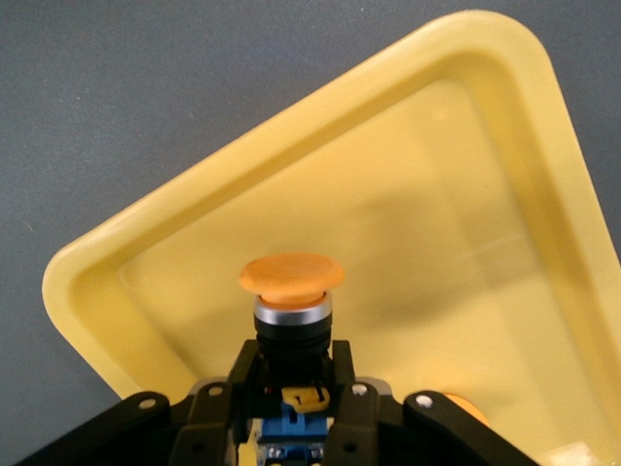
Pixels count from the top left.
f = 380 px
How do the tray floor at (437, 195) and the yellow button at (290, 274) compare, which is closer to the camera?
The yellow button

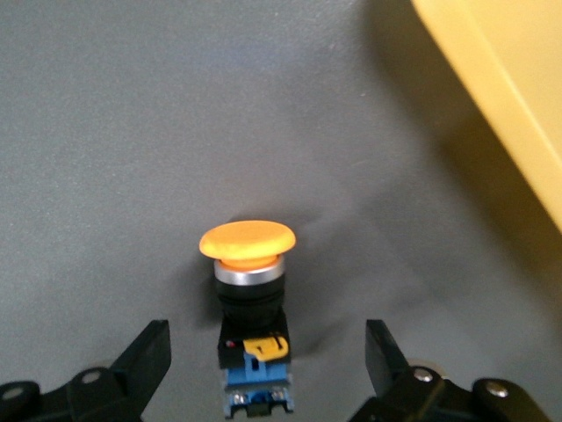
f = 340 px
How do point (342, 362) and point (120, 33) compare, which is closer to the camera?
Point (120, 33)

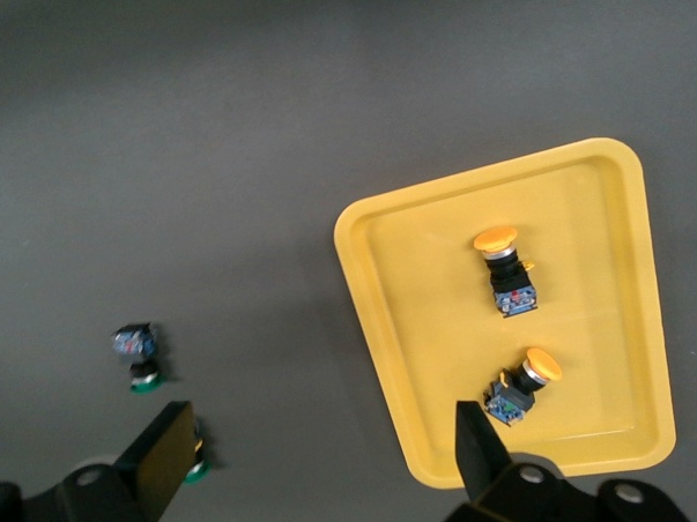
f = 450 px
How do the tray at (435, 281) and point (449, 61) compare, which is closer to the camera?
Point (449, 61)

